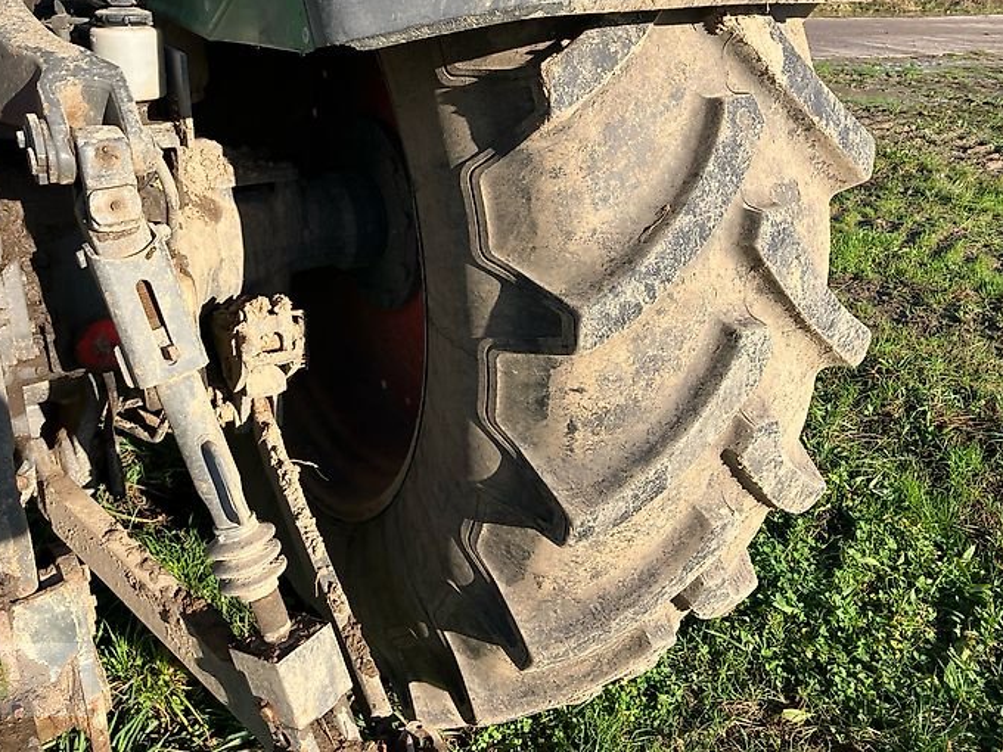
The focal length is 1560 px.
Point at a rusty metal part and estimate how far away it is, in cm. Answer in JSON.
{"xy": [174, 364], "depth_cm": 228.9}
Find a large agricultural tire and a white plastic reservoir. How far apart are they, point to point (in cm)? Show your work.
Large agricultural tire: pixel (598, 350), depth ≈ 238.5 cm
White plastic reservoir: pixel (130, 46), depth ≈ 245.6 cm
Gap in the image plane ≈ 87.4 cm
Depth gap = 245.6 - 238.5 = 7.1 cm
Distance = √(gap in the image plane² + depth gap²) = √(87.4² + 7.1²) = 87.7 cm
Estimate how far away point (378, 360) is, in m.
3.24
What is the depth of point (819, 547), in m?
3.78
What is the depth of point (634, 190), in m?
2.33
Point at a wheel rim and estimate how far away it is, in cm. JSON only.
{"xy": [363, 348], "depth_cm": 329.0}
